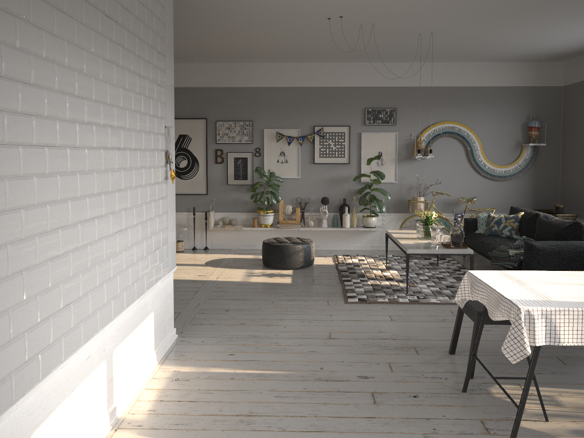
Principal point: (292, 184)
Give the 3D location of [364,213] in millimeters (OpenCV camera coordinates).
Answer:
(1173, 469, 8137)

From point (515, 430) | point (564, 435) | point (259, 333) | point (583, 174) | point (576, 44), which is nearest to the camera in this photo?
point (515, 430)

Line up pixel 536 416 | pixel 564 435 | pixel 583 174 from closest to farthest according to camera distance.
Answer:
pixel 564 435, pixel 536 416, pixel 583 174

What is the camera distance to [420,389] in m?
3.29

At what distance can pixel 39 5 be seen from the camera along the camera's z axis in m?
2.03

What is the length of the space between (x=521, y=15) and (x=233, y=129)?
4.47 m

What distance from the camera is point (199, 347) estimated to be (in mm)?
4002

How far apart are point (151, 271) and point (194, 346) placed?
861 mm

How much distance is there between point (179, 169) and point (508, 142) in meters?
5.28

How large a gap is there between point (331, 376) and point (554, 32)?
16.3 feet

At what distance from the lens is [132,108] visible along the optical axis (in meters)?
3.12

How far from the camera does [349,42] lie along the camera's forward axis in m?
6.59

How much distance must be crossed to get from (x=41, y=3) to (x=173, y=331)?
287 centimetres

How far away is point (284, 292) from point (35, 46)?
13.5ft

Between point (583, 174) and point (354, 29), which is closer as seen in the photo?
point (354, 29)

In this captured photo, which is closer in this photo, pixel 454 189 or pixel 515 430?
pixel 515 430

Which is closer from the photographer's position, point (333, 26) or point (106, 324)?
point (106, 324)

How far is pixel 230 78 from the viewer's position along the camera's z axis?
8101 mm

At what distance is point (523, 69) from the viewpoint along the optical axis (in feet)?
26.1

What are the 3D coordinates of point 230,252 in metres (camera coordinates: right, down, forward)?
(-0.97, 1.07, 7.94)

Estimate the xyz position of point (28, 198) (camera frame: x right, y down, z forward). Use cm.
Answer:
(-102, 6, 196)

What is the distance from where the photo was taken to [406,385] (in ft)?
11.0

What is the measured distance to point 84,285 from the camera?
2452 mm
